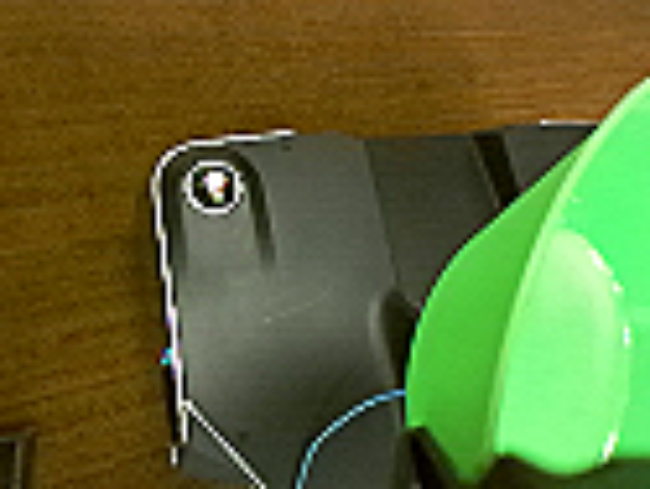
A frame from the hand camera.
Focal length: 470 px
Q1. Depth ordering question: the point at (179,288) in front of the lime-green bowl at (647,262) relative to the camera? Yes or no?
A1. no

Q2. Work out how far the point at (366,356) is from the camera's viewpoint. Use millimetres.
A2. 453 millimetres

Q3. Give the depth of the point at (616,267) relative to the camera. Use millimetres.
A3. 179 millimetres

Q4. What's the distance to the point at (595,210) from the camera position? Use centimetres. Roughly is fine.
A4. 17 centimetres

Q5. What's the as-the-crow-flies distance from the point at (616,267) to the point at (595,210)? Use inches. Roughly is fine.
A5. 1 inch

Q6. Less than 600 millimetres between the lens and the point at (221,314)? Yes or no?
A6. yes

